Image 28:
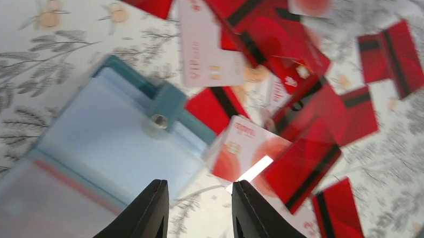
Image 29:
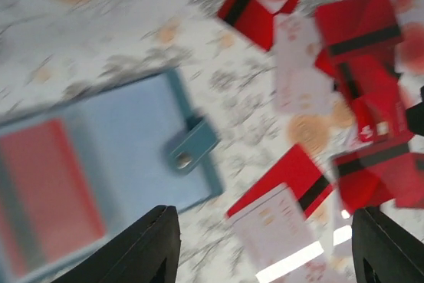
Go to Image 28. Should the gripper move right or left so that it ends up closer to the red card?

right

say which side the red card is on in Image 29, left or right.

right

